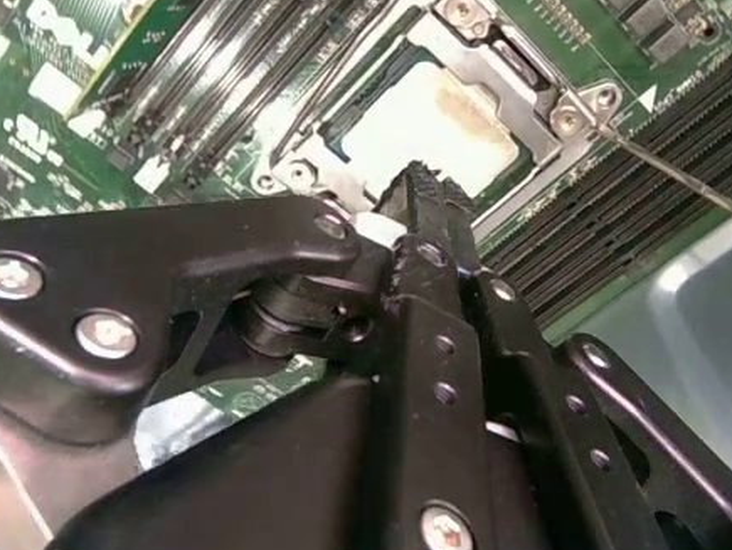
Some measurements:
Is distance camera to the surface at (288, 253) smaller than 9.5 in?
Yes
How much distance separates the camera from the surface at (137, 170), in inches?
8.1 in
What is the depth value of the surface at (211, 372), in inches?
4.0 in
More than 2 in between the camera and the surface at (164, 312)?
Yes
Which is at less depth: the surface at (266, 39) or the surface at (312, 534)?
The surface at (312, 534)
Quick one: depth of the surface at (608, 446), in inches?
3.5 in
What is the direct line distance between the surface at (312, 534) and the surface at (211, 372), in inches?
1.7 in
